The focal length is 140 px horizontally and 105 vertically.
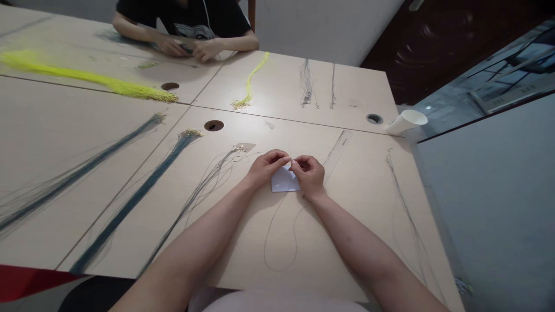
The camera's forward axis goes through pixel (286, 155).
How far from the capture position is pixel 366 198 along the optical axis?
34.1 cm

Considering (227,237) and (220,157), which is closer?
(227,237)

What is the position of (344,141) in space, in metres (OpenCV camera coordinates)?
(0.179, -0.059, 0.420)

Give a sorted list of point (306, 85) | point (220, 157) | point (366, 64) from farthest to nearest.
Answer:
point (366, 64)
point (306, 85)
point (220, 157)

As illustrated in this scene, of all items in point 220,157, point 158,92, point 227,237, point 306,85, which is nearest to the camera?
point 227,237

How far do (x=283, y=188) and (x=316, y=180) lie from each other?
0.09m

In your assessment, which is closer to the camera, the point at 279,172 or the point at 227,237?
the point at 227,237

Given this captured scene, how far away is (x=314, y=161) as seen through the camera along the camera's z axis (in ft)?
0.95

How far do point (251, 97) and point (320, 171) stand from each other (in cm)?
40.2

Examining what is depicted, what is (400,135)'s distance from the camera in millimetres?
458

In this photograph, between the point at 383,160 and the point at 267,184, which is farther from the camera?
the point at 383,160

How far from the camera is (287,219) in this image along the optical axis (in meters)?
0.29

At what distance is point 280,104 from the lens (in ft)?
1.52

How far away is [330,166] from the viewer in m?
0.37

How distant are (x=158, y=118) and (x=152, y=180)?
0.778 ft

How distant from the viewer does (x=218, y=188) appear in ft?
1.03

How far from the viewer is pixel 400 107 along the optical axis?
1719 mm

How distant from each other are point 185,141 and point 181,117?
0.11m

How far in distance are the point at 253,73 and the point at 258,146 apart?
1.389ft

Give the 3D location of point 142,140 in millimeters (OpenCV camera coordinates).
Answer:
(-373, -53, 355)

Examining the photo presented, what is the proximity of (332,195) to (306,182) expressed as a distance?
0.362ft

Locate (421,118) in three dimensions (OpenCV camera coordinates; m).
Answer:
(0.387, -0.141, 0.391)

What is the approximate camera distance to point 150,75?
461 millimetres
